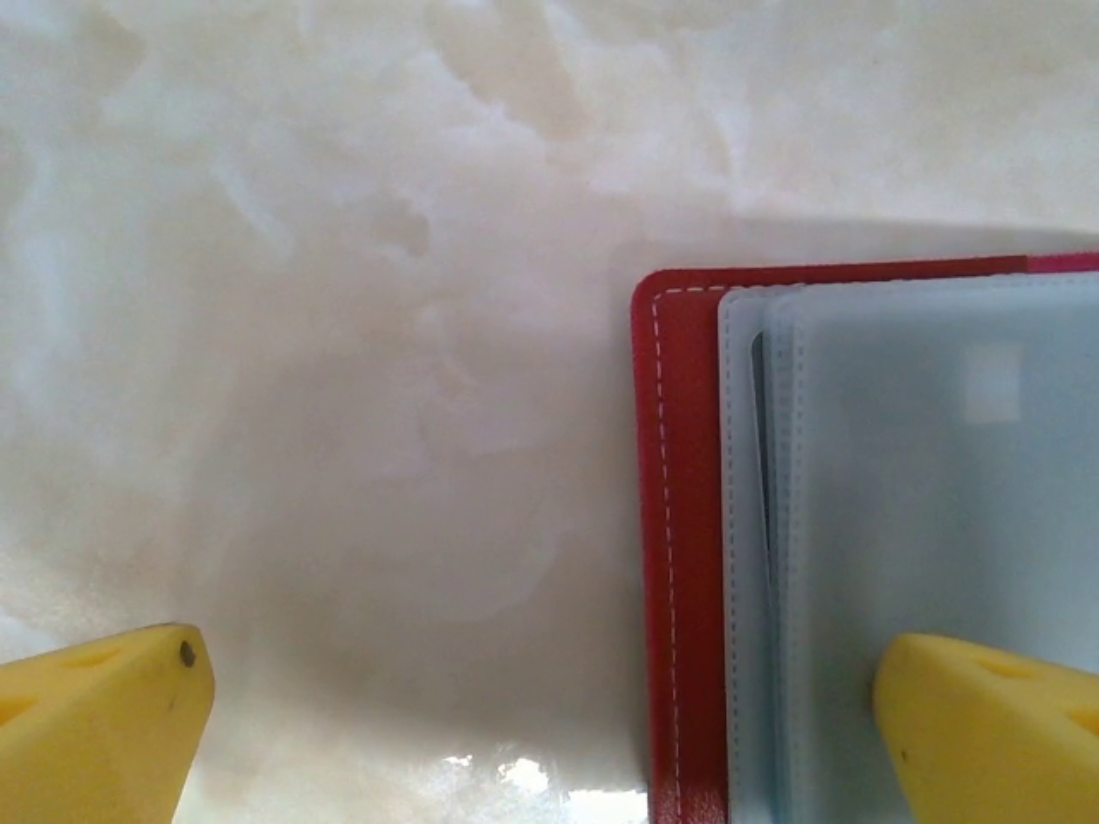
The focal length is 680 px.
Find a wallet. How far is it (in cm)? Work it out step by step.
Position in the image: (777, 373)
Opposite edges: (644, 550), (1083, 534)
Span in the image = √((1083 - 644)² + (550 - 534)²) = 439 px
Physical span ≈ 6.0 cm
Depth = focal length · physical span / span in the image = 680 · 6.0 / 439 = 9.3 cm
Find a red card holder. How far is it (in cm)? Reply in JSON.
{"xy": [673, 321], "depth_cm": 9.8}
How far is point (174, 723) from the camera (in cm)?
8.6
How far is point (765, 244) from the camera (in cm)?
10.2
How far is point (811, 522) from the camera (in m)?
0.093
